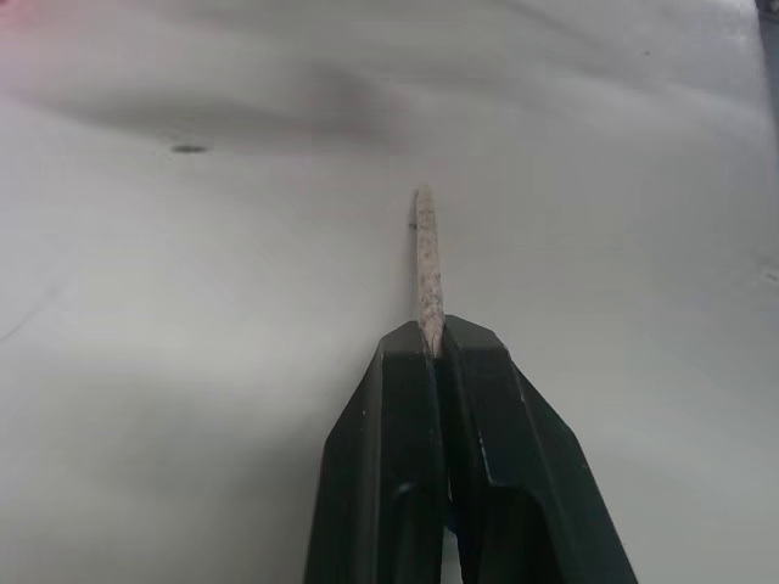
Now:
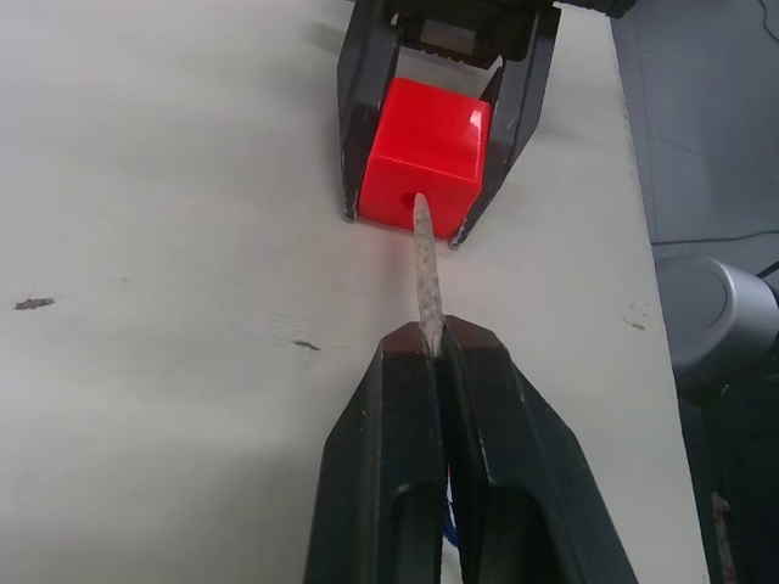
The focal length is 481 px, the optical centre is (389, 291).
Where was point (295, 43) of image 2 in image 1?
out of view
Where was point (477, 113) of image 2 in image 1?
moved
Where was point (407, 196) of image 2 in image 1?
moved
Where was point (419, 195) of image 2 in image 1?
moved
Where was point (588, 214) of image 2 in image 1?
[725, 169]
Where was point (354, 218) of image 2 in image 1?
moved
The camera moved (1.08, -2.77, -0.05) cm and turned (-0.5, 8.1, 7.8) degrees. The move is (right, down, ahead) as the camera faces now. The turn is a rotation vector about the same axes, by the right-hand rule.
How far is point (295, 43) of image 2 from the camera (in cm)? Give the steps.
In image 1: out of view, so can't triangulate
Estimated depth ~ 17.3 cm
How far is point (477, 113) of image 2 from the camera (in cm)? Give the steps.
In image 1: it moved, so can't triangulate
Estimated depth ~ 13.4 cm
